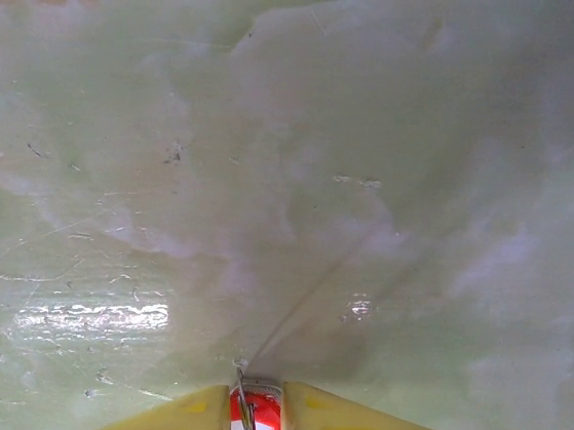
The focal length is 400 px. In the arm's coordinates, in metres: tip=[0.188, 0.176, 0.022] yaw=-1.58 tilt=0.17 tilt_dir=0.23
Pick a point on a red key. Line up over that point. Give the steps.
Red key: pixel (268, 401)
Where the gripper would land: (257, 369)
Gap right in the image ≈ 0.003 m
Gap up in the image ≈ -0.009 m
Image right, in the arm's axes = (cos(yaw), sin(yaw)) = (cos(-1.58), sin(-1.58)) = (-0.009, -1.000)
Image up, in the arm's axes = (-sin(yaw), cos(yaw)) = (1.000, -0.009)
Move = gap right × image right + gap up × image up = 0.003 × (-0.009, -1.000) + (-0.009) × (1.000, -0.009) = (-0.009, -0.003) m
Goal = tip + move = (0.188, 0.176) + (-0.009, -0.003) = (0.179, 0.173) m
Distance to move = √((-0.009)² + (-0.003)²) = 0.009 m
Lined up before moving (within 0.02 m)? 0.009 < 0.02, so yes
